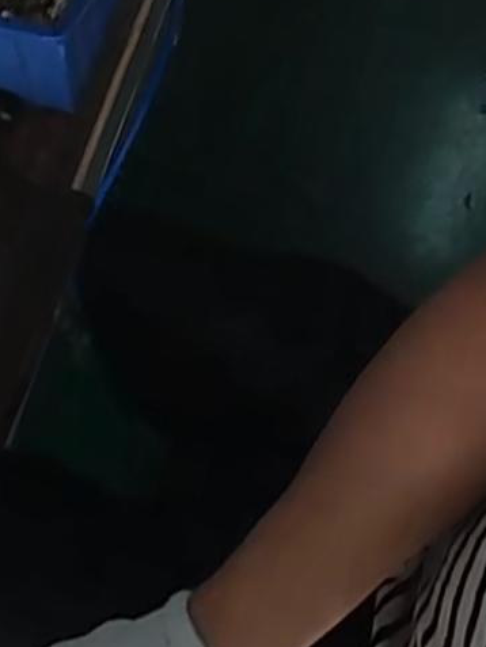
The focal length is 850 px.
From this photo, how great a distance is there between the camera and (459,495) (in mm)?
409

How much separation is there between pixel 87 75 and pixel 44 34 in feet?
0.21

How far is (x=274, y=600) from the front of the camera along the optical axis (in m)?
0.38

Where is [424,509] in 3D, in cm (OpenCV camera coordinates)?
(8.2, 8.4, 40.4)

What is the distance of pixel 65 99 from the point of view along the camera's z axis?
502 millimetres

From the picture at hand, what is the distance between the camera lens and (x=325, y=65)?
1.52 m

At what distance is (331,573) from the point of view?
39.2 cm

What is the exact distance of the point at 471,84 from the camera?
4.775 feet

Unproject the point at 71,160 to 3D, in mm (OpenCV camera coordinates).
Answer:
(-105, -100, 505)

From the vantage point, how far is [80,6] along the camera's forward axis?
48.7 centimetres

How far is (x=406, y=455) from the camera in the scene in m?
0.39

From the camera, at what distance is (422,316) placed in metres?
0.42

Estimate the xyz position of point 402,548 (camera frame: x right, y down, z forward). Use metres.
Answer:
(0.073, 0.103, 0.407)
